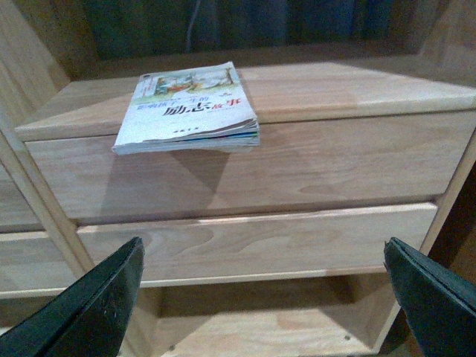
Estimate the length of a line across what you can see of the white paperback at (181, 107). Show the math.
True size ≈ 14.4 cm
Edge pixels: (127, 110), (251, 105)
Size in the image = sqrt((251 - 127)^2 + (110 - 105)^2) = 124 px
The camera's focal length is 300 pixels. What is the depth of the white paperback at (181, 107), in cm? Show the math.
Distance = focal length * true size / size in the image = 300 * 14.4 / 124 = 34.8 cm
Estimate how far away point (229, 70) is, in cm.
41.5
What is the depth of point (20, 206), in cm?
42.1
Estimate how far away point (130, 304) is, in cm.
9.0
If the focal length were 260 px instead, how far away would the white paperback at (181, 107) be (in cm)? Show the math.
Distance = focal length * true size / size in the image = 260 * 14.4 / 124 = 30.2 cm
